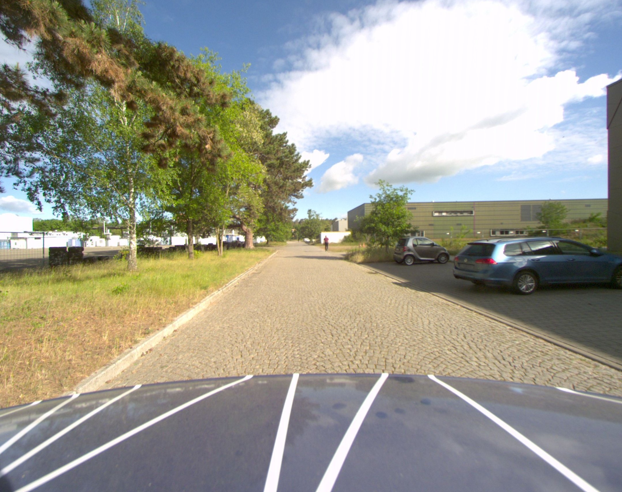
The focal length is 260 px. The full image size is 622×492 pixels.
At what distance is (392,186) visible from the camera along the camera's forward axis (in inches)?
698

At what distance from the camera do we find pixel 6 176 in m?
6.69

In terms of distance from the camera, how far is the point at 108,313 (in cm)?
491

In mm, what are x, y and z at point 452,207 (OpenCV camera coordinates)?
(37146, -10269, 71508)

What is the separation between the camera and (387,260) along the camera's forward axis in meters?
16.9

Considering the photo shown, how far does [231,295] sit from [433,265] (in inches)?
444

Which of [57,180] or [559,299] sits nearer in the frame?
[559,299]

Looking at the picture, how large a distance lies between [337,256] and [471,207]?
63374 millimetres

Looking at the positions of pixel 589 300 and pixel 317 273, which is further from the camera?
pixel 317 273

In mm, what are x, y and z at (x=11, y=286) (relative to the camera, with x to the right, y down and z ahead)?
(-8995, 1223, 7411)

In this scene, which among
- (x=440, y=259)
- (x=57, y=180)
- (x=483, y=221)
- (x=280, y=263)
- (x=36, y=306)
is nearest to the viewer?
(x=36, y=306)

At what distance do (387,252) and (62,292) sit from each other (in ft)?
55.8

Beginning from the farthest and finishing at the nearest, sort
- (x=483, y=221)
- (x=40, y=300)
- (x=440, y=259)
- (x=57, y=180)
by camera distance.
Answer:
1. (x=483, y=221)
2. (x=440, y=259)
3. (x=57, y=180)
4. (x=40, y=300)

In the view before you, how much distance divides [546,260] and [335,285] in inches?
227

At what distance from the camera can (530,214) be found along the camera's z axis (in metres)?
72.7

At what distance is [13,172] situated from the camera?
6.76m

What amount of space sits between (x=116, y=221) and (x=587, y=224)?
76.8 metres

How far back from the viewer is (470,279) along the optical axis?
757cm

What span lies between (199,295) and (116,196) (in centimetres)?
825

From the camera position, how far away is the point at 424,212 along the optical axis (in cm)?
7115

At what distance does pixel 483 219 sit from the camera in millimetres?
71989

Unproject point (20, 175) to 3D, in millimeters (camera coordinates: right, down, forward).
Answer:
(-8118, -1958, 6877)

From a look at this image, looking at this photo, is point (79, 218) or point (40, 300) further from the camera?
point (79, 218)
